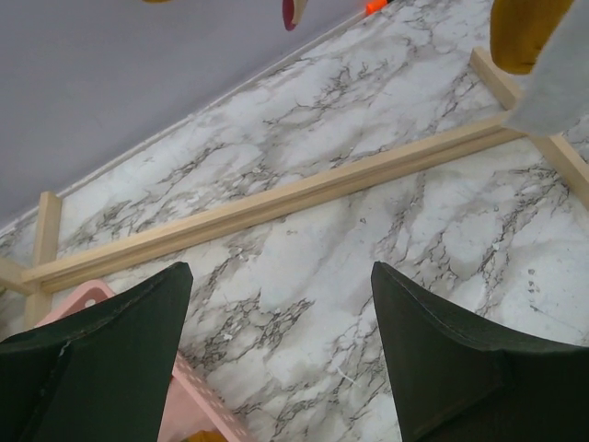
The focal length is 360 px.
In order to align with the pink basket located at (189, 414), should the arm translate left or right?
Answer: Left for the pink basket located at (189, 414).
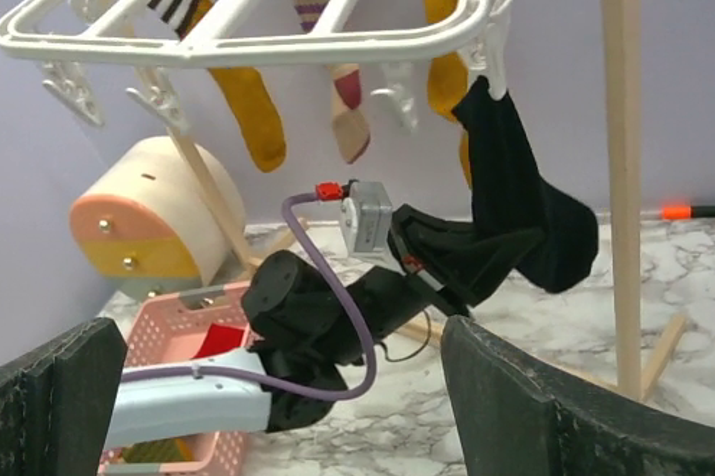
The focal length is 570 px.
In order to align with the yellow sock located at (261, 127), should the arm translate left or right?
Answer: Left for the yellow sock located at (261, 127).
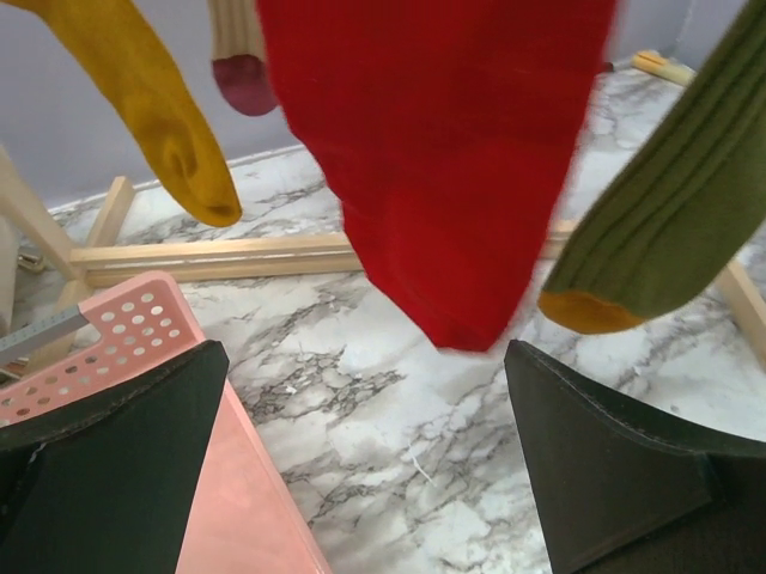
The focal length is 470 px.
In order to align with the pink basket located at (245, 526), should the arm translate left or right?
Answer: Left for the pink basket located at (245, 526).
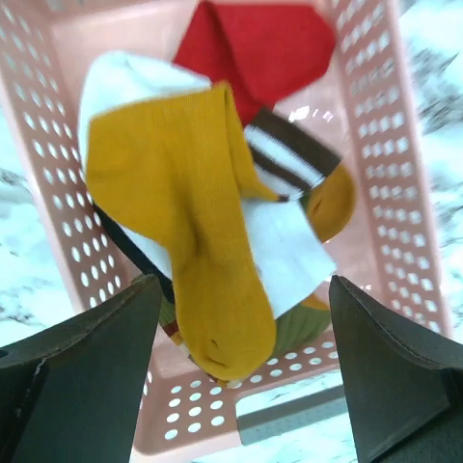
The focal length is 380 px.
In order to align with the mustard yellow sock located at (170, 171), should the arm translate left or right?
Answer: Left for the mustard yellow sock located at (170, 171).
